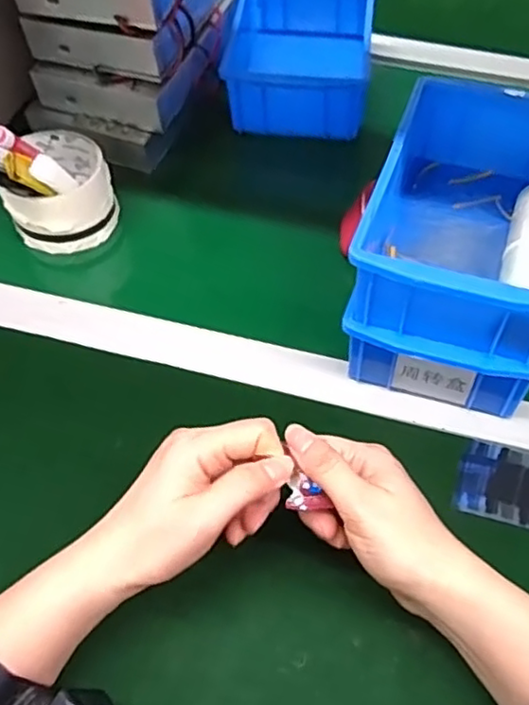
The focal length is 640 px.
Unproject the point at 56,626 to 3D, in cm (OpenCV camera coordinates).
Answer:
(-10.0, 13.4, 30.4)

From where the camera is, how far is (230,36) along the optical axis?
0.666 m

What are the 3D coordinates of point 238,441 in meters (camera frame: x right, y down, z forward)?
(-0.013, 0.048, 0.327)

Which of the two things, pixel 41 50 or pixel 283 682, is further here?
pixel 41 50

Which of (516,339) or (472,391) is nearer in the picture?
(516,339)

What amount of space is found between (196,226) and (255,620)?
0.485 meters

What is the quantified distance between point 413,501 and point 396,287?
0.432ft

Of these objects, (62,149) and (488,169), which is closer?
(488,169)

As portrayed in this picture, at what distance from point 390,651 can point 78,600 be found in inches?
6.94

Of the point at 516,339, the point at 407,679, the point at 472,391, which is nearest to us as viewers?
the point at 407,679

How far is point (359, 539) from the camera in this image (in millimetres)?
304

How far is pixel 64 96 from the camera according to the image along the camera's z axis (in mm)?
626

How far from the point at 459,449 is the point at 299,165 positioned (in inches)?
16.40

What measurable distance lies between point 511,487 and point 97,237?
0.397 meters

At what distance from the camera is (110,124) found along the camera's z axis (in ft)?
2.025

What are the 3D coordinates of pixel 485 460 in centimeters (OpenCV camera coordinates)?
(15.3, 7.7, 42.2)

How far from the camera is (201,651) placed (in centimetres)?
34.9

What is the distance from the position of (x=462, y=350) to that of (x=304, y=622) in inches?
7.65

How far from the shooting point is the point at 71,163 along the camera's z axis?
1.940 feet

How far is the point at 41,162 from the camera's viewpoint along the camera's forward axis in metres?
0.508

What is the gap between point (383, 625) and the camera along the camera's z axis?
0.358 metres

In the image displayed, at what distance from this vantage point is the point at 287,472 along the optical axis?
1.064ft

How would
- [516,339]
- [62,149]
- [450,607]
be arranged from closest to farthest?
[450,607], [516,339], [62,149]
